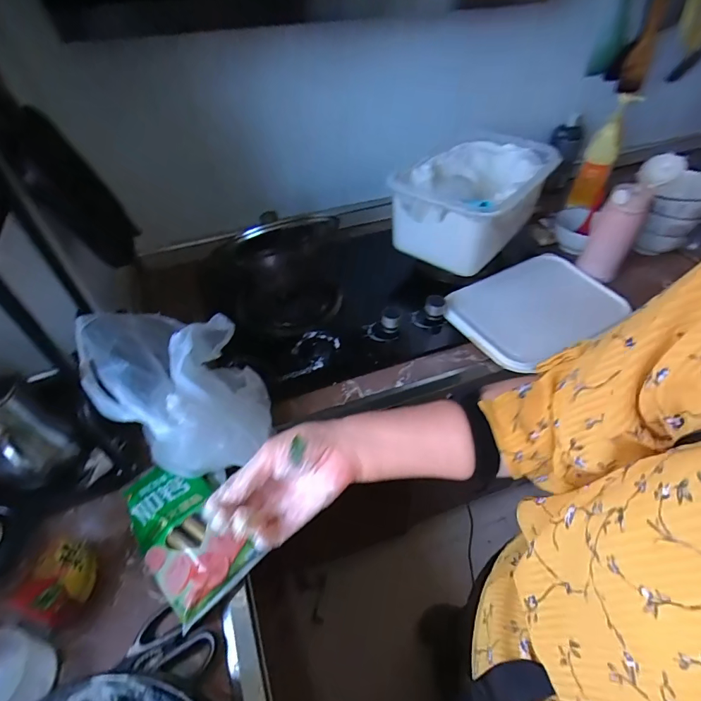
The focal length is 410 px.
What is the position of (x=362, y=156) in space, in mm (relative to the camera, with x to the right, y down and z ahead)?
(37, -575, 1203)

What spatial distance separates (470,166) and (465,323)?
0.33 m

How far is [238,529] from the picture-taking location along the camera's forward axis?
12.54 inches

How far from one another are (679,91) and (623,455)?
125.0cm

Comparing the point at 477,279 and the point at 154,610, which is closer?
the point at 154,610

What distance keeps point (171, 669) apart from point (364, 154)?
121.5 cm

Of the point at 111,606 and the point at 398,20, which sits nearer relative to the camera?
the point at 111,606

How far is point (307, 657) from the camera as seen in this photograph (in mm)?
1072

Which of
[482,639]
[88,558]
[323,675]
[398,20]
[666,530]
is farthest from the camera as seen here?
[323,675]

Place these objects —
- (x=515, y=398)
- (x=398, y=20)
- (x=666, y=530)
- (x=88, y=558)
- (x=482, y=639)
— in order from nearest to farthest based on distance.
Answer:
(x=666, y=530) → (x=515, y=398) → (x=482, y=639) → (x=88, y=558) → (x=398, y=20)

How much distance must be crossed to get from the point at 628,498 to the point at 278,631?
3.848 feet

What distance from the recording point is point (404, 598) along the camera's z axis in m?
1.13

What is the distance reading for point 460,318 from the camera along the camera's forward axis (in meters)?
0.75

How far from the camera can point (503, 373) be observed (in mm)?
684

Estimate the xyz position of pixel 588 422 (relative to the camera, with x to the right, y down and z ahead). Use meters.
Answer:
(0.165, 0.050, 0.280)

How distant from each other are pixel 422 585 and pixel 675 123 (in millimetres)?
1457

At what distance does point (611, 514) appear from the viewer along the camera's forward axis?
0.22 metres

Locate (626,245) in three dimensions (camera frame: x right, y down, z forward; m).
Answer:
(0.539, -0.205, 0.792)

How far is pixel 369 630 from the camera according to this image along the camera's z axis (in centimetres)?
110.8

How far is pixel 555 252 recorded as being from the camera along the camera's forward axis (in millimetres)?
880

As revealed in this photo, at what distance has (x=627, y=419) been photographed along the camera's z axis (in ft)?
0.78

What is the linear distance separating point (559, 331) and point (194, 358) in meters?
0.61

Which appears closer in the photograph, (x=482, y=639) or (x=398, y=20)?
(x=482, y=639)
